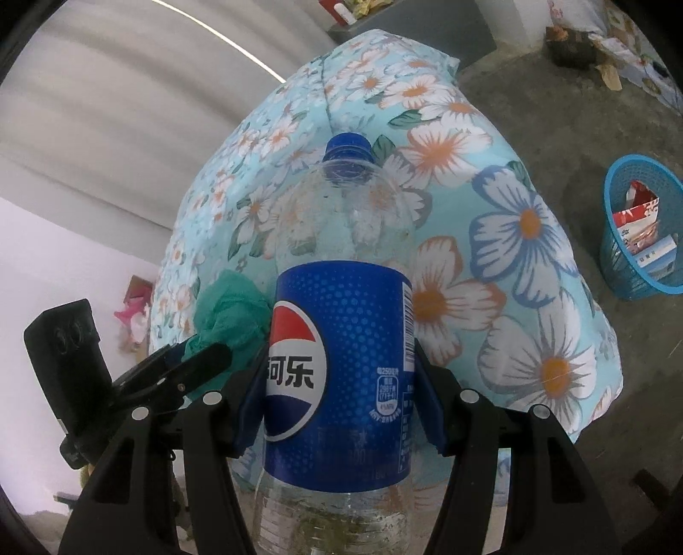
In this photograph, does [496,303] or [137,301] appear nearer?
[496,303]

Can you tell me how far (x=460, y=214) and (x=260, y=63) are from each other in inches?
44.28

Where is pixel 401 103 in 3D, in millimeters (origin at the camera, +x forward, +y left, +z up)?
(170, -50, 143)

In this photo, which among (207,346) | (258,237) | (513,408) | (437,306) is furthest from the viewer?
(258,237)

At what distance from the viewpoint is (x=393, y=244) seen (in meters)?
0.092

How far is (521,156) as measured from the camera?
532 mm

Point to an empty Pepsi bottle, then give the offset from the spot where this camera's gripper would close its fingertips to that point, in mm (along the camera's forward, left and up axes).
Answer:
(342, 363), offset (-51, 0, 12)

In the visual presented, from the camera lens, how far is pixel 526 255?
0.092 metres

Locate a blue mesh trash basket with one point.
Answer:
(615, 265)

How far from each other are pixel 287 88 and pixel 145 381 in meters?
0.448

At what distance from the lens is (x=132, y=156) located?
0.873 meters

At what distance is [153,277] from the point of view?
1204 mm

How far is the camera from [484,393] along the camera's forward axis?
88 mm

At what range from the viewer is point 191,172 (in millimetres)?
1107

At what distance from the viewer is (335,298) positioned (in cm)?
8.2

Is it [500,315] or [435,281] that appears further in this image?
[435,281]

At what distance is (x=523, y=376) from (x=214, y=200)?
1.340 feet

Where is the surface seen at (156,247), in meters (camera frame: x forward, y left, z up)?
(1.210, 1.026, 0.202)

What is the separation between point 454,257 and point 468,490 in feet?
0.320
